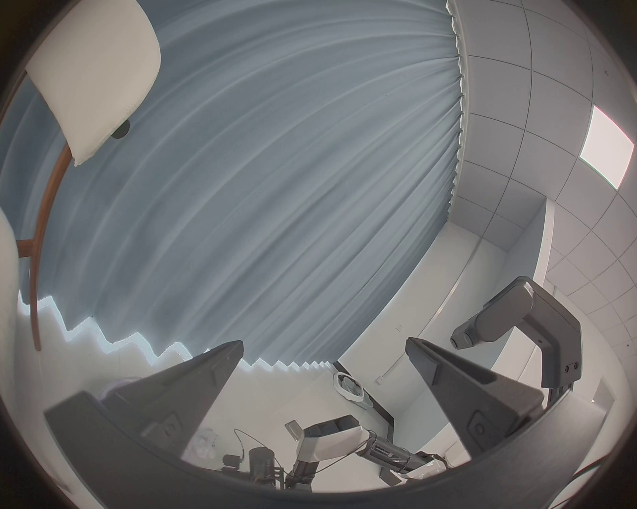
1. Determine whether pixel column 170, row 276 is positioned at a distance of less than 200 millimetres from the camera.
No.
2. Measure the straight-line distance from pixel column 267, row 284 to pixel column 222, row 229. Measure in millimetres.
290 millimetres.
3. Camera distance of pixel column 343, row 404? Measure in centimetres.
137 centimetres.
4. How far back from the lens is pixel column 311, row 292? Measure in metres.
0.97 metres.
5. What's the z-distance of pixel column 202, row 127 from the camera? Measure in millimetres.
345 millimetres.
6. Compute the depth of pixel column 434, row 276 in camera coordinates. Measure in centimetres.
208 centimetres.
